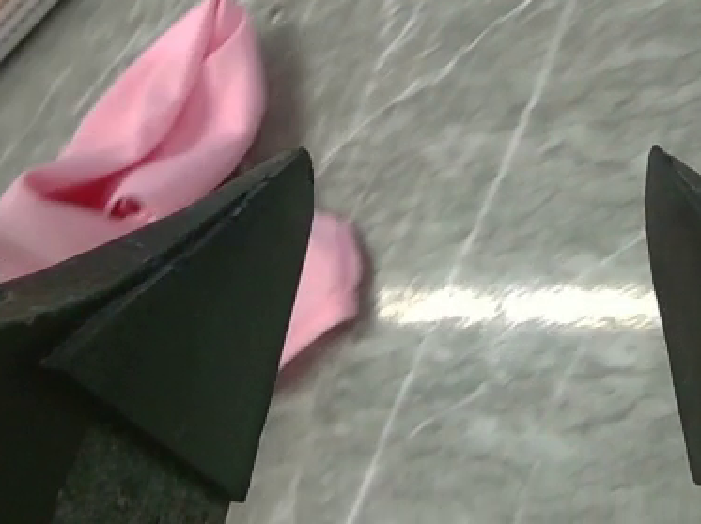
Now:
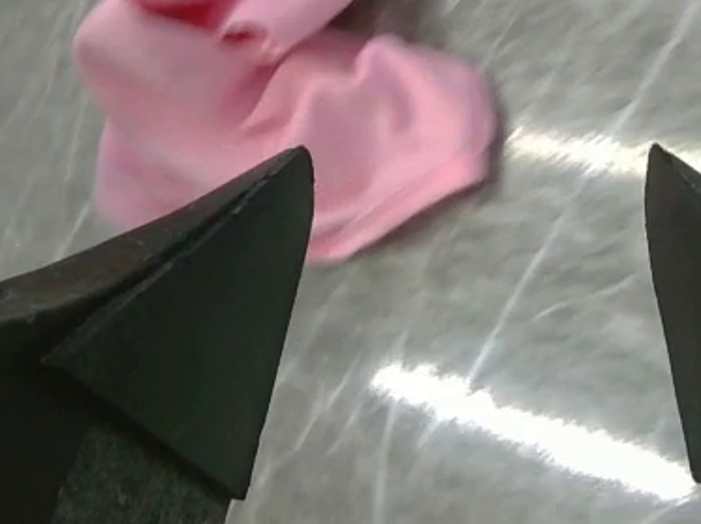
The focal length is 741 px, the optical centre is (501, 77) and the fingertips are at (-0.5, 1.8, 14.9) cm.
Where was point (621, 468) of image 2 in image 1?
out of view
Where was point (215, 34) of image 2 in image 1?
[104, 212]
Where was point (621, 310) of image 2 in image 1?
[479, 415]
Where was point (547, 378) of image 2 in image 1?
[423, 491]
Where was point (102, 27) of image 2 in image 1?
[4, 216]
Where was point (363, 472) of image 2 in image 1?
out of view
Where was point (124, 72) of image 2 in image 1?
[24, 254]
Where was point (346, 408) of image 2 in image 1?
out of view
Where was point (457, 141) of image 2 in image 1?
[330, 281]
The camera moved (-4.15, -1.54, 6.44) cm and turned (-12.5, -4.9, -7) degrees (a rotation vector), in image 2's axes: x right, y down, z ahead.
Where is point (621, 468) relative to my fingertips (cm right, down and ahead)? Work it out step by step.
In image 1: out of view, so can't triangulate
Depth ≈ 27.3 cm
Right of the camera ≈ 4.4 cm
Down from the camera ≈ 14.6 cm
Offset = (right, down, depth) − fingertips = (4.4, 14.6, 27.3) − (-0.5, 1.8, 14.9) = (4.9, 12.8, 12.4) cm
Between the fingers? no
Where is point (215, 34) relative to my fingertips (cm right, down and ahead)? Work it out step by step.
In image 1: (104, 212)
Lens distortion: too large to triangulate
Depth ≈ 32.9 cm
Right of the camera = (x − centre x) × depth / focal length = (215 − 501) × 32.9 / 741 = -12.7 cm
Down from the camera = (y − centre y) × depth / focal length = (34 − 77) × 32.9 / 741 = -1.9 cm
Offset = (right, down, depth) − fingertips = (-12.7, -1.9, 32.9) − (-0.5, 1.8, 14.9) = (-12.2, -3.7, 18.0) cm
Between the fingers? no
